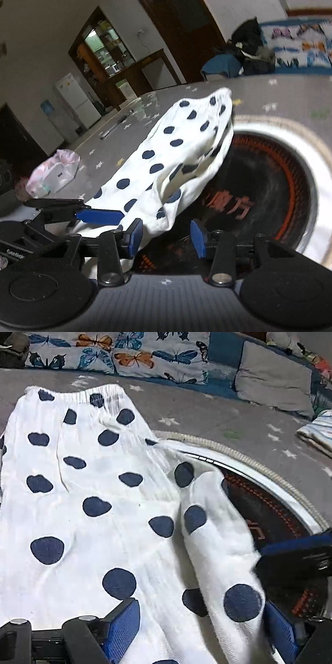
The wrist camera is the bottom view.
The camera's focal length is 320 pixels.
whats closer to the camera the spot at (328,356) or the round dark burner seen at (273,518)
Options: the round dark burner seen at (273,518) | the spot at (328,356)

the round dark burner seen at (273,518)

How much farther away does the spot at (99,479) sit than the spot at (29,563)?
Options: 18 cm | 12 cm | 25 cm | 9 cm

9 cm

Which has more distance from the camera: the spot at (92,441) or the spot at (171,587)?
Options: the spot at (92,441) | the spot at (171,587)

the spot at (92,441)

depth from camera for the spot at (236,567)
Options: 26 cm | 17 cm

17 cm

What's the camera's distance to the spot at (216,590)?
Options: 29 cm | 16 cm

16 cm

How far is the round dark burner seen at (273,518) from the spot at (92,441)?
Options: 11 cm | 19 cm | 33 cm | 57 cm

19 cm

